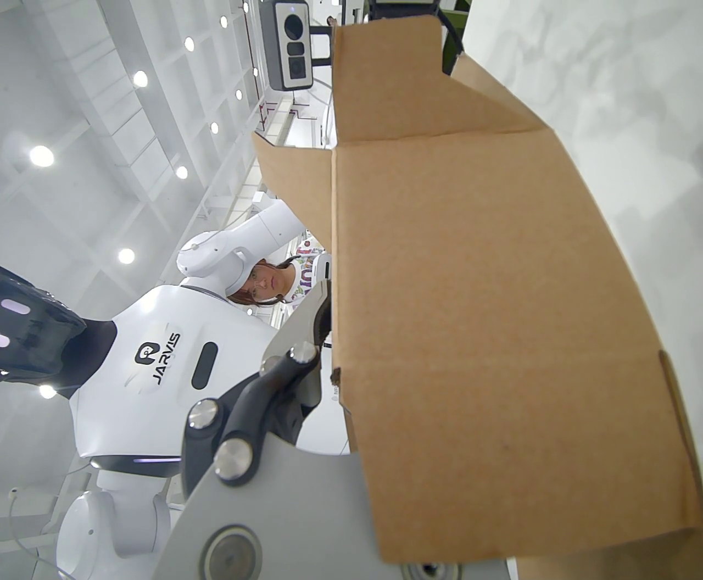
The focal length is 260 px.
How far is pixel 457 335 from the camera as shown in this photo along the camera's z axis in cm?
6.2

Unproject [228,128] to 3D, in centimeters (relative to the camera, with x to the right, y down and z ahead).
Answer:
(-258.8, -349.5, 578.5)

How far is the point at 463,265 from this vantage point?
0.231 ft

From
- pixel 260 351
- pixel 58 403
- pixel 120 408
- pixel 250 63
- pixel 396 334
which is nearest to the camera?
pixel 396 334

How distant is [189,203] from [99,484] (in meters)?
5.937

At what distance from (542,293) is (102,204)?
17.805ft

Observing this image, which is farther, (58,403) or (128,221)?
(128,221)

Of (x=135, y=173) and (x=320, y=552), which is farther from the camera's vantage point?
(x=135, y=173)

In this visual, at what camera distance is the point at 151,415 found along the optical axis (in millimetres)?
330

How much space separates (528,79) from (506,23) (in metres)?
0.106

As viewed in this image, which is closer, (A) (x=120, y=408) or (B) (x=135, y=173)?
(A) (x=120, y=408)

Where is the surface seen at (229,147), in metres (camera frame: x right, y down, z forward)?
(-2.598, -3.094, 5.894)

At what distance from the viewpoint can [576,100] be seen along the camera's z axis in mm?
200

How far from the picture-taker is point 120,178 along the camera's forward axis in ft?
13.186

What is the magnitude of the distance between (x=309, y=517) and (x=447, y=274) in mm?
63

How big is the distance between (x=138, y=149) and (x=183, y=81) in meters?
1.560

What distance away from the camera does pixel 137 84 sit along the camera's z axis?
12.751 feet

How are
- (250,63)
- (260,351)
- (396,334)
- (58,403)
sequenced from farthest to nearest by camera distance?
(250,63), (58,403), (260,351), (396,334)

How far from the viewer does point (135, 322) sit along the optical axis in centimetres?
39.8

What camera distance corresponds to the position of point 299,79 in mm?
233

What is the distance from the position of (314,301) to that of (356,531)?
0.078 meters

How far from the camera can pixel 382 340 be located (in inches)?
2.50

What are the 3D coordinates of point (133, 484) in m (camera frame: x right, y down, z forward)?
(-0.290, 0.284, 0.336)
